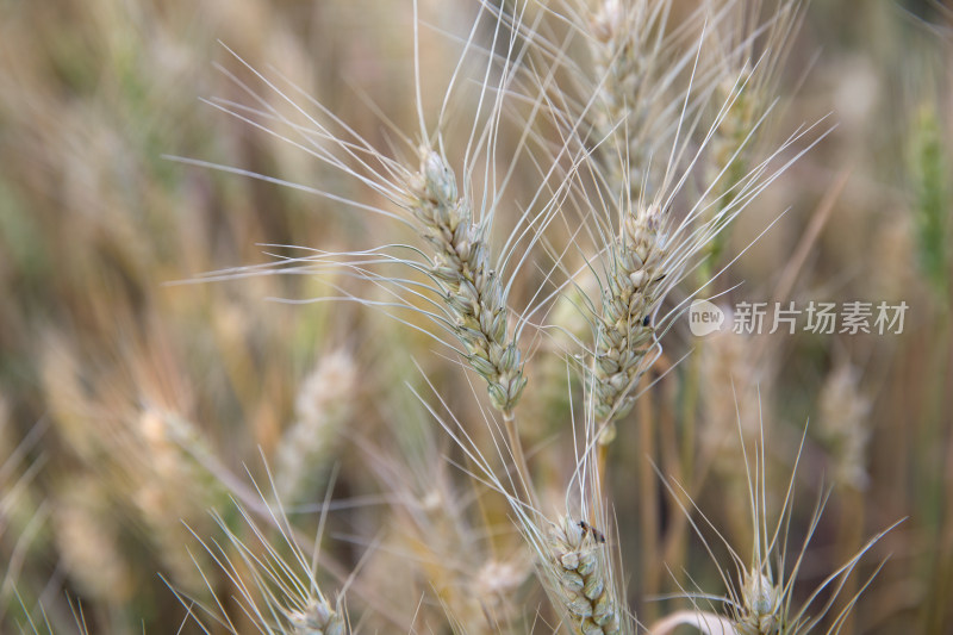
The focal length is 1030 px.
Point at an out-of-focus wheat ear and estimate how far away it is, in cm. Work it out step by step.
Position in the image: (316, 425)
Edge pixels: (287, 500), (346, 350)
Apparent span = √((346 − 287)² + (500 − 350)²) = 161 px
Physical span ≈ 7.5 cm
Depth = focal length × physical span ÷ apparent span = 1030 × 7.5 ÷ 161 = 48.0 cm
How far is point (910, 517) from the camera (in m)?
0.571
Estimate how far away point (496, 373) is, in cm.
33.5
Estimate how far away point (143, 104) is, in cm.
55.0
